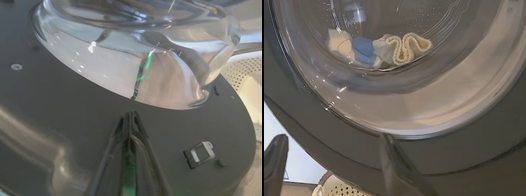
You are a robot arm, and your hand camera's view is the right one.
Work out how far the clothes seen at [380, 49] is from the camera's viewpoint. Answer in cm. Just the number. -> 47.6
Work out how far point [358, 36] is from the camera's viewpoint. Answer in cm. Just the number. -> 45.0
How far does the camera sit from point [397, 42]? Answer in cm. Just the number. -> 47.2
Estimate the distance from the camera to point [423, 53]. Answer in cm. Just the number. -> 46.4
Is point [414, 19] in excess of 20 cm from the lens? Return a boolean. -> True
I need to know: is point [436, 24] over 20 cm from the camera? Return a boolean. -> True
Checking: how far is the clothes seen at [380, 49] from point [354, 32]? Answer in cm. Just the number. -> 6.4
